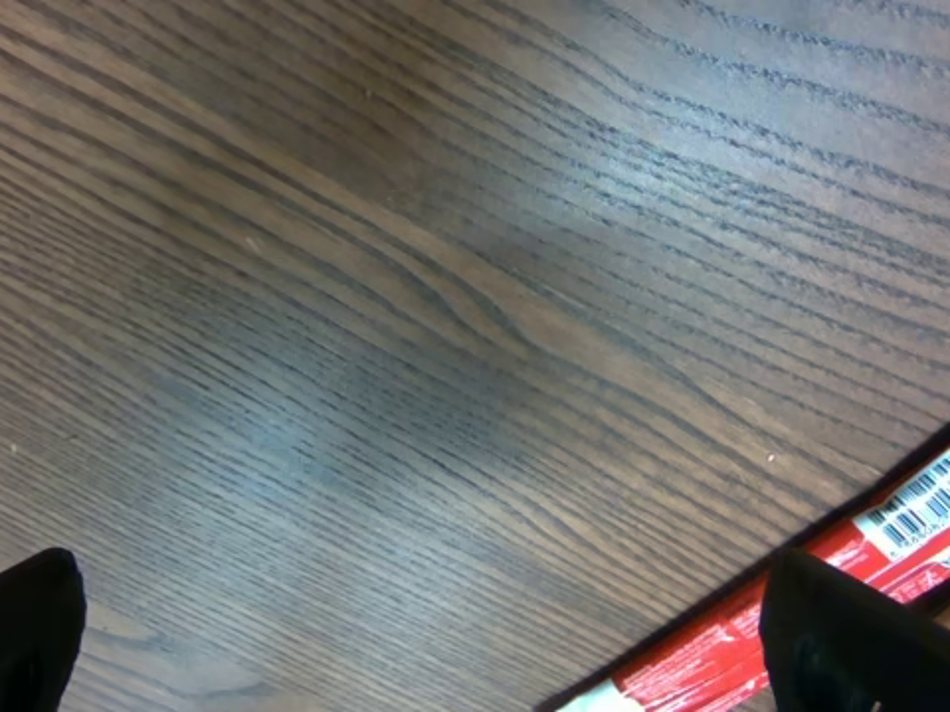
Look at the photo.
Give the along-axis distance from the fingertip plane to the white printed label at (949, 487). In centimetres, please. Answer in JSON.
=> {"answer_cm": 6.2}
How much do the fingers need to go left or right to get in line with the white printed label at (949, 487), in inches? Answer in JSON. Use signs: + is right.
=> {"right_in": 5.5}
